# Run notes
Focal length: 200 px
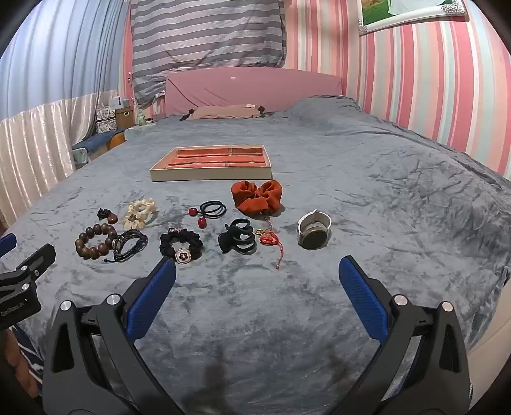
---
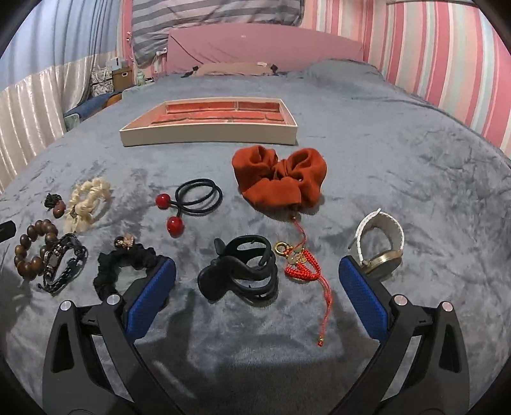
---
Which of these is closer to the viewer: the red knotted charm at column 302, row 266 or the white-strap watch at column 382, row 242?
The red knotted charm
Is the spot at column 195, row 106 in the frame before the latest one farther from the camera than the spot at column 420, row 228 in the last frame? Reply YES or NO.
YES
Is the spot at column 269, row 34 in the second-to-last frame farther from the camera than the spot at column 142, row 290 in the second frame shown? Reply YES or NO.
YES
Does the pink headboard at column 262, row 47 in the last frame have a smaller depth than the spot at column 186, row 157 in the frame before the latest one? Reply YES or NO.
NO
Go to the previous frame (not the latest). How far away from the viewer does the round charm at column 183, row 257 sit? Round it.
26 centimetres
